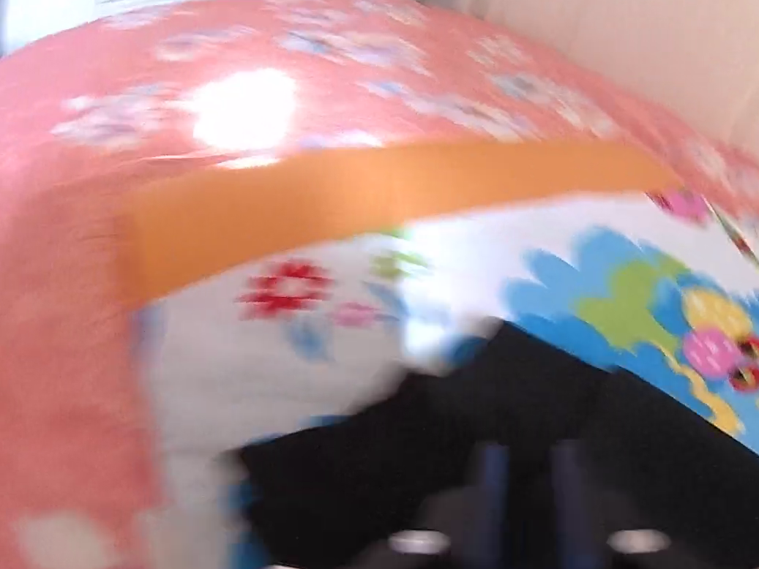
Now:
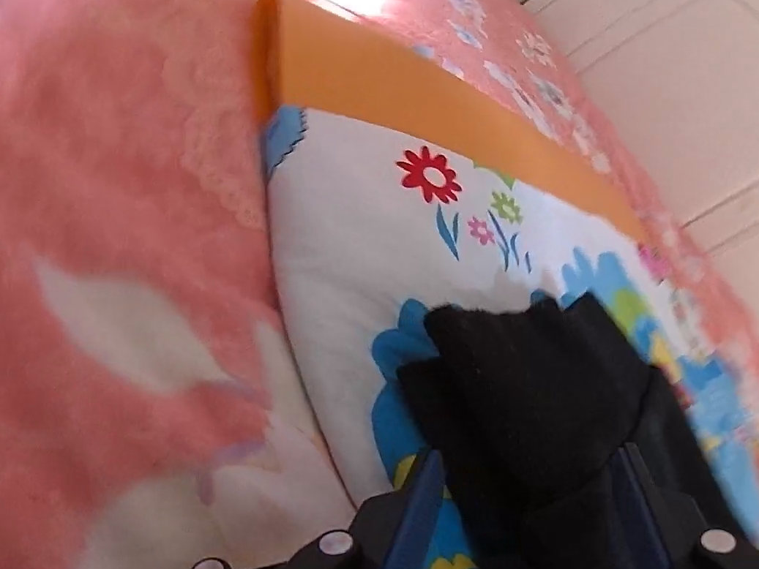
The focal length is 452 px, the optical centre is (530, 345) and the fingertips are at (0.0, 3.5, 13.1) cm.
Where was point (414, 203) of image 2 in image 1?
[270, 331]
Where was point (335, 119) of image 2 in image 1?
[186, 293]
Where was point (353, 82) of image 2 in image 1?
[207, 240]
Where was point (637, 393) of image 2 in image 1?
[566, 414]
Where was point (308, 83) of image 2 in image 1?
[165, 269]
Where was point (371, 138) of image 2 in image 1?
[222, 289]
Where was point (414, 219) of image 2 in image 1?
[271, 348]
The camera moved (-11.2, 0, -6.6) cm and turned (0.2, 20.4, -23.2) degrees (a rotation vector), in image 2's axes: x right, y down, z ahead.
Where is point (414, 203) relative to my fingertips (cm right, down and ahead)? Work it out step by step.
Match in image 1: (270, 331)
Lens distortion: too large to triangulate
Estimated depth: about 19.8 cm
Right of the camera: about -5.4 cm
Down from the camera: about -6.6 cm
Offset = (right, down, depth) - fingertips = (-5.4, -6.6, 19.8) - (0.0, 3.5, 13.1) = (-5.4, -10.1, 6.7) cm
Would closing now pinch that exact spot? no
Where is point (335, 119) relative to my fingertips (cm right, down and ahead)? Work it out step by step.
Match in image 1: (186, 293)
Lens distortion: too large to triangulate
Estimated depth: about 17.6 cm
Right of the camera: about -9.0 cm
Down from the camera: about -10.5 cm
Offset = (right, down, depth) - fingertips = (-9.0, -10.5, 17.6) - (0.0, 3.5, 13.1) = (-9.0, -14.0, 4.5) cm
Would closing now pinch that exact spot? no
